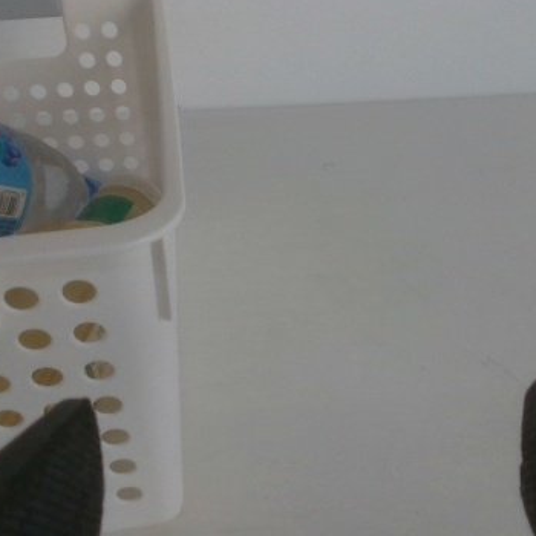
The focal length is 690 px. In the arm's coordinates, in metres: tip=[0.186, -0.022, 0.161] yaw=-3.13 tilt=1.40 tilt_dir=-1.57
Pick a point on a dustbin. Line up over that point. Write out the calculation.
Dustbin: pixel (97, 337)
Where the gripper would land: below the image
Gap right in the image ≈ -0.061 m
Gap up in the image ≈ 0.075 m
Image right, in the arm's axes = (cos(yaw), sin(yaw)) = (cos(-3.13), sin(-3.13)) = (-1.000, -0.012)
Image up, in the arm's axes = (-sin(yaw), cos(yaw)) = (0.012, -1.000)
Move = gap right × image right + gap up × image up = -0.061 × (-1.000, -0.012) + 0.075 × (0.012, -1.000) = (0.062, -0.074) m
Target = tip + move = (0.186, -0.022) + (0.062, -0.074) = (0.248, -0.096) m
Length of the move = √(0.062² + (-0.074)²) = 0.097 m
Lined up before the move (within 0.02 m)? 0.097 ≥ 0.02, so no
